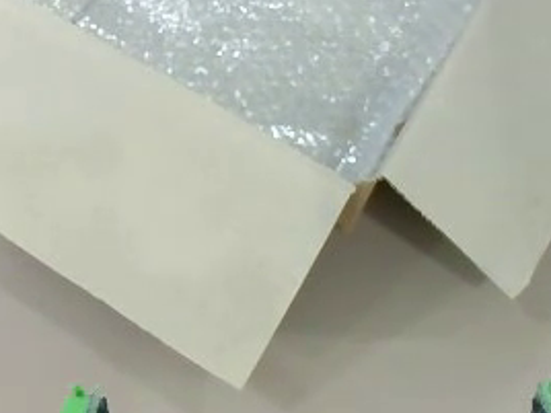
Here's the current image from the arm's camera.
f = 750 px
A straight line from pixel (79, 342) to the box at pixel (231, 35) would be 21 cm long.
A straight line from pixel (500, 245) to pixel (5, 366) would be 30 cm long.
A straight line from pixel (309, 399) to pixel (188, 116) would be 18 cm long.
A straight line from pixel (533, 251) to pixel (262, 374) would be 17 cm long.
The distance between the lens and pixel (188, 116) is 35 cm.
